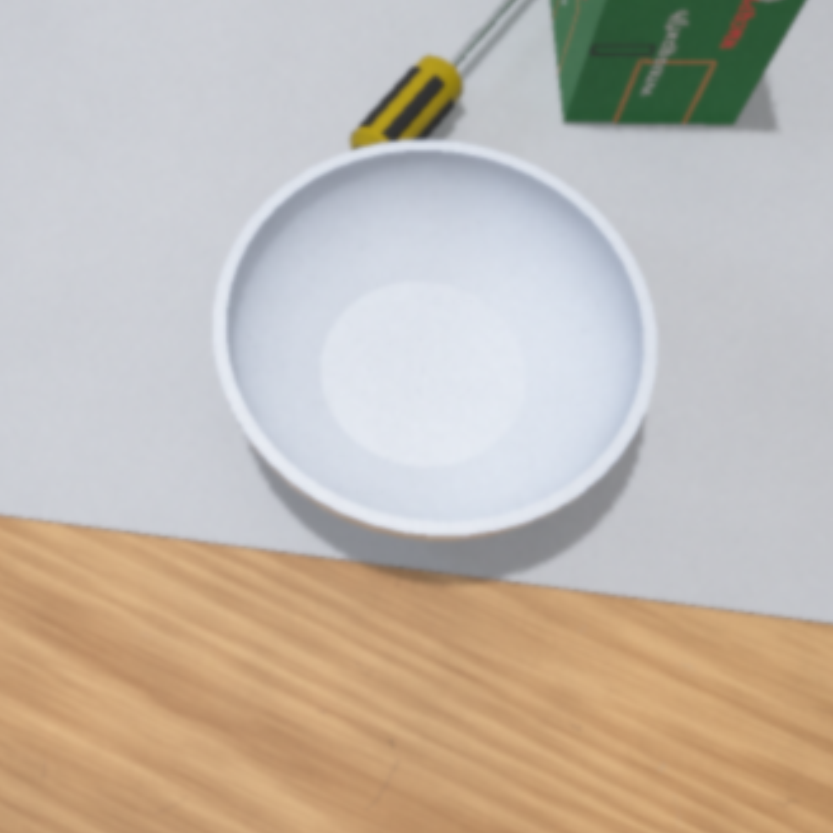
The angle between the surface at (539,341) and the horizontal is 28 deg.
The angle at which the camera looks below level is 66 deg.
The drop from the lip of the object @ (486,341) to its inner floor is 3 centimeters.
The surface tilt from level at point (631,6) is 90 deg.
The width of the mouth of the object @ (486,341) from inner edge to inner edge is 11 centimeters.
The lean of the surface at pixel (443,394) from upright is 90 deg.
